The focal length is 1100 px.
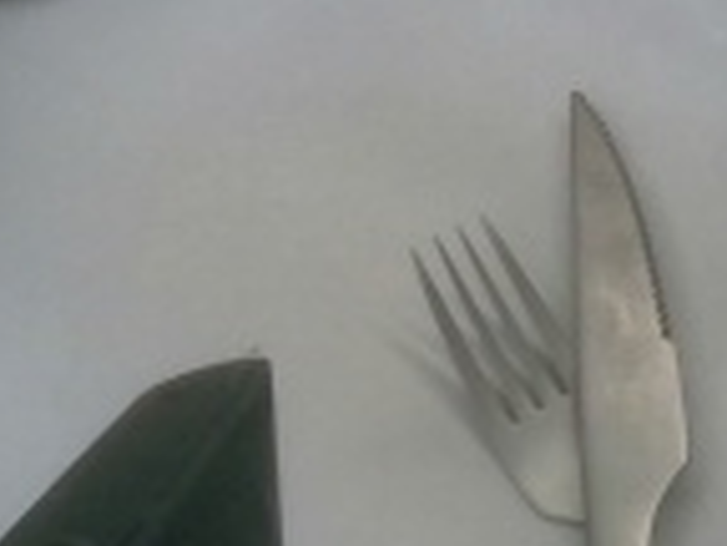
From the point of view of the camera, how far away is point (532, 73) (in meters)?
0.272

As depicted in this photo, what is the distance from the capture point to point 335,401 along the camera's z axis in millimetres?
234

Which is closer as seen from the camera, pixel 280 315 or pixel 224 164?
pixel 280 315

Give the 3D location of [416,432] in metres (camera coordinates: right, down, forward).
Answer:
(0.011, 0.033, 0.225)

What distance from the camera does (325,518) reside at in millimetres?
219

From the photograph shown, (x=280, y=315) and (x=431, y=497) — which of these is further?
(x=280, y=315)

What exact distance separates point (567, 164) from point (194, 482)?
0.188m

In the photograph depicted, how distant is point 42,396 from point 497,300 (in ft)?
0.339

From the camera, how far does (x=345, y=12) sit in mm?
301

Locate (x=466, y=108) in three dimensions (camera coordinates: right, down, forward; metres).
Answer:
(0.026, -0.040, 0.271)

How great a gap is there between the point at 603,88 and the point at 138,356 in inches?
4.92

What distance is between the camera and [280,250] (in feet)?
0.856

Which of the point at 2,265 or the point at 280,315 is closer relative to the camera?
the point at 280,315

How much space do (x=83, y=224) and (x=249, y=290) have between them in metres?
0.051

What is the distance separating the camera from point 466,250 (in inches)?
9.72

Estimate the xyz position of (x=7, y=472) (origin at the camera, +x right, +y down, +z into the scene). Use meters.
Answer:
(-0.075, 0.043, 0.246)

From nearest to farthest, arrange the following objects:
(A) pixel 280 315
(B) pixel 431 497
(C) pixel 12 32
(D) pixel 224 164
(B) pixel 431 497
(A) pixel 280 315
(D) pixel 224 164
(C) pixel 12 32

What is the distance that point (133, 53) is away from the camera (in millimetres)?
313

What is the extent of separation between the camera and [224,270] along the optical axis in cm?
26.2

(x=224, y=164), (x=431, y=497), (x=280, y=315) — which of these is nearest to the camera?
(x=431, y=497)

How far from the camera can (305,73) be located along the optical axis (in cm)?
29.2
